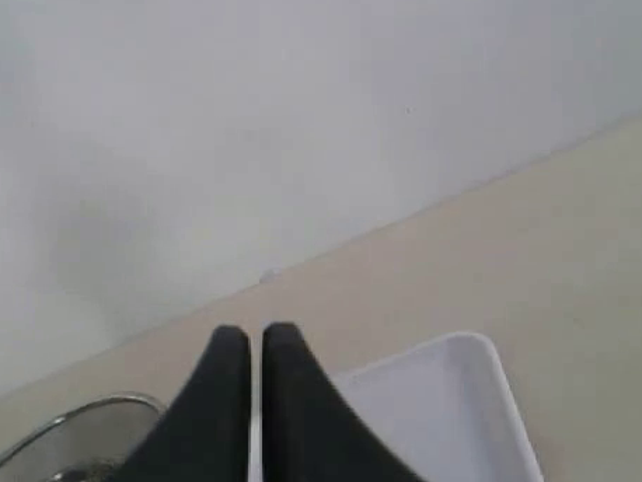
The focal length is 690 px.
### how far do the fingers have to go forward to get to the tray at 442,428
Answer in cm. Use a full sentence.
The approach depth from the fingertips to the tray at 442,428 is about 25.6 cm.

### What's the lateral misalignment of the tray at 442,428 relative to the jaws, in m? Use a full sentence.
To line the gripper up with the tray at 442,428, it needs to move 0.121 m to the right.

